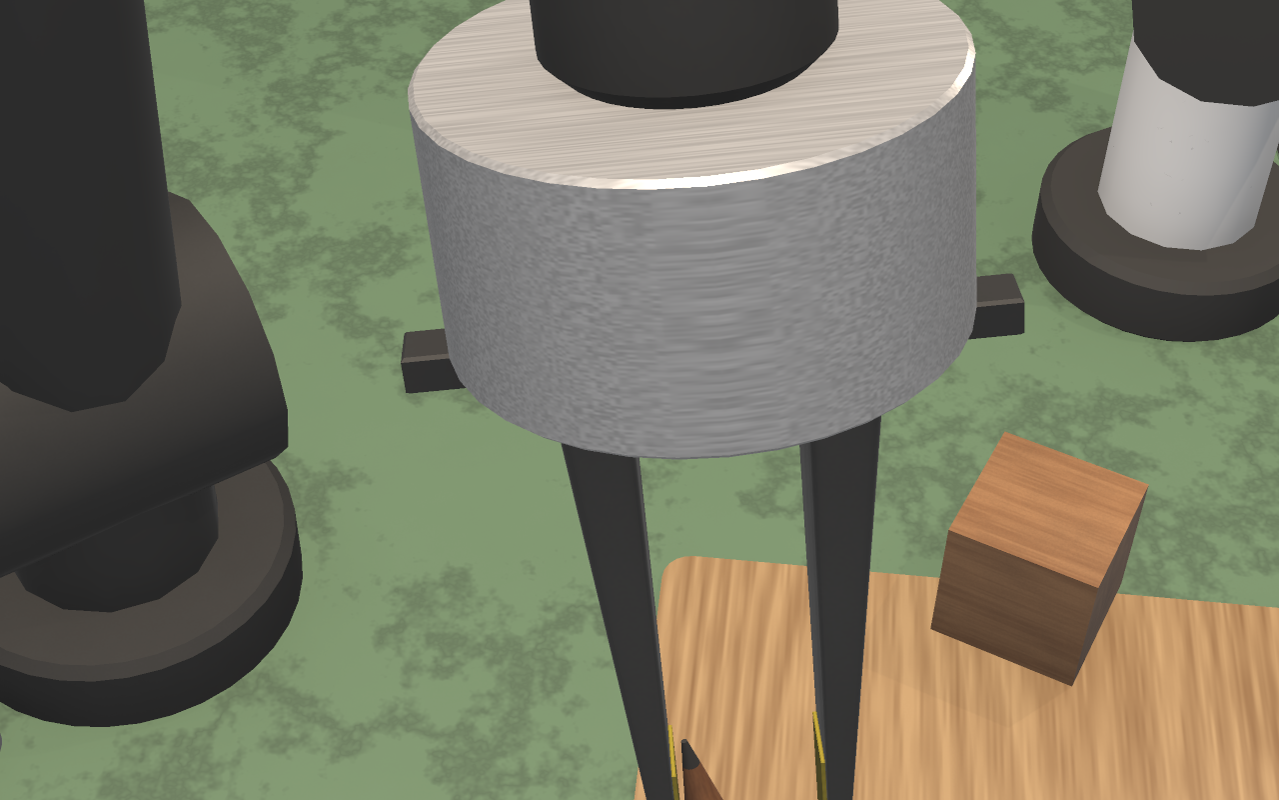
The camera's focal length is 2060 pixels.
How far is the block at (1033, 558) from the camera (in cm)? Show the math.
Real size ≈ 8.0 cm
Edge pixels: (995, 654), (1075, 457)
Size in pixels = sqrt((1075 - 995)^2 + (654 - 457)^2) = 213 px
Distance = focal length * real size / size in pixels = 2060 * 8.0 / 213 = 77.4 cm
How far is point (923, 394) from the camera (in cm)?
88.0
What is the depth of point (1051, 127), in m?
1.015
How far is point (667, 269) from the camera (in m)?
0.249
